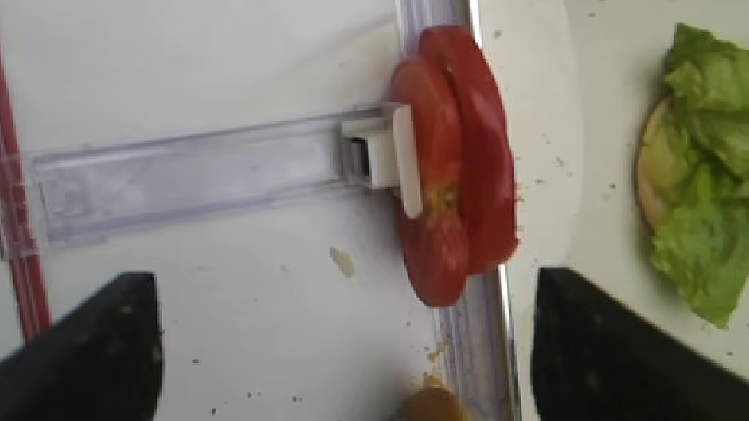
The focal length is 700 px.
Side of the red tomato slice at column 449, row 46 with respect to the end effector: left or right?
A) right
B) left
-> A) right
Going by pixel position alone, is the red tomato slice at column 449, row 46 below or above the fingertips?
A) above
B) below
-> A) above
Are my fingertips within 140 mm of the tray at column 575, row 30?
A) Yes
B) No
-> B) No
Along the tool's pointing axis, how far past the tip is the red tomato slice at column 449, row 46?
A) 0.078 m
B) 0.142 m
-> B) 0.142 m
